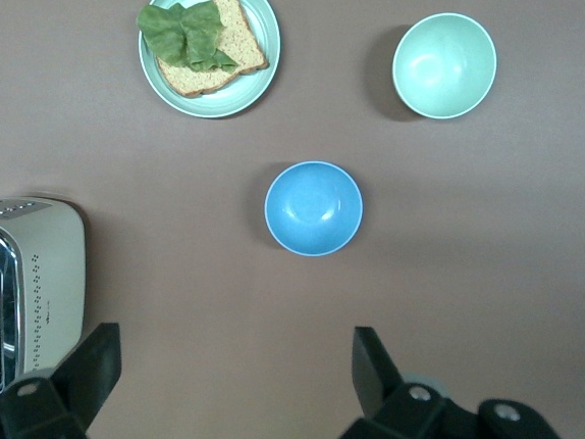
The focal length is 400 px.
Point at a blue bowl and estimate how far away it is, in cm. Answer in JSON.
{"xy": [314, 203], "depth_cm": 60.2}
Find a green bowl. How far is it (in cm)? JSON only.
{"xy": [445, 56], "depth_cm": 55.7}
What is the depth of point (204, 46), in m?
0.539
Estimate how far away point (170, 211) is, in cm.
61.6
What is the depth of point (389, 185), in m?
0.600
